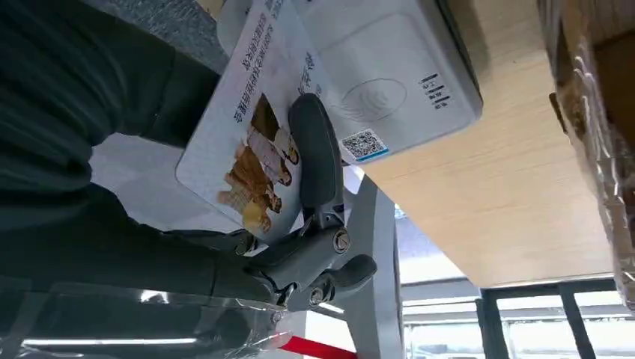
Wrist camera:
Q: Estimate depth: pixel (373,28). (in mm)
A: Close to 129mm.
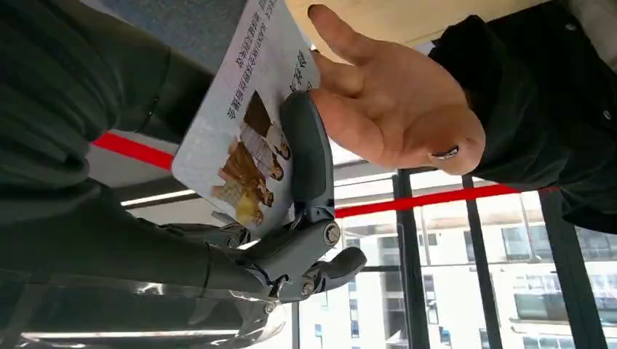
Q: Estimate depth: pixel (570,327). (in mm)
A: Close to 2534mm.
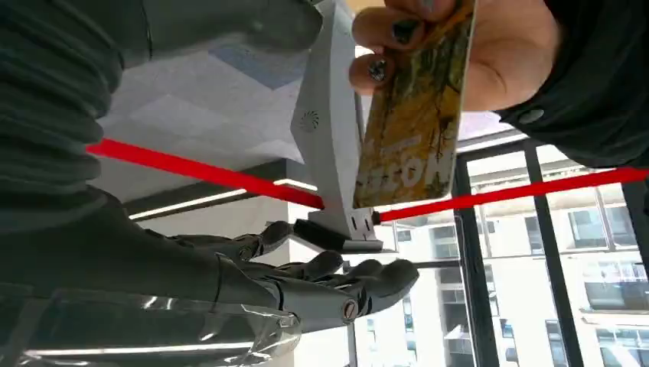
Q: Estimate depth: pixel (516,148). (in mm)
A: Close to 3095mm.
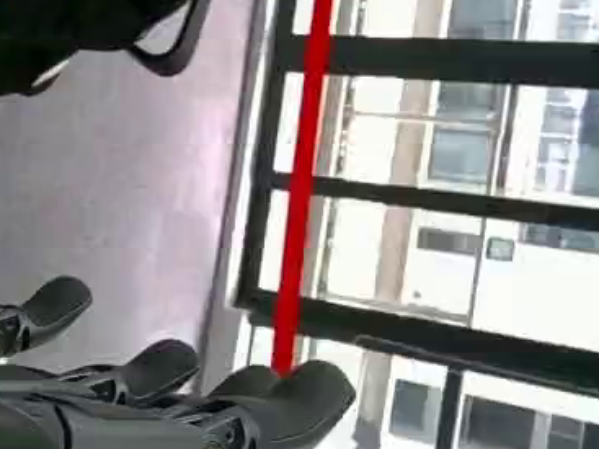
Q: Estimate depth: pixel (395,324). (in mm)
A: Close to 3542mm.
